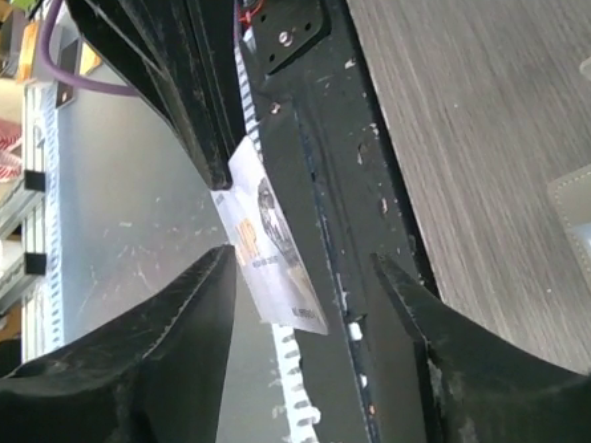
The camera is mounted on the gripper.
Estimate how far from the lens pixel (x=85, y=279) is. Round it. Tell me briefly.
From the lens, pixel (x=85, y=279) is about 64 centimetres away.
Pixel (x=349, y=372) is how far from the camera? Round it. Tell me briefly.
The photo places pixel (x=349, y=372) at a depth of 35 centimetres.
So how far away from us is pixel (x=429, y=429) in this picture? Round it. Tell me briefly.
Pixel (x=429, y=429) appears at a camera distance of 7 centimetres.
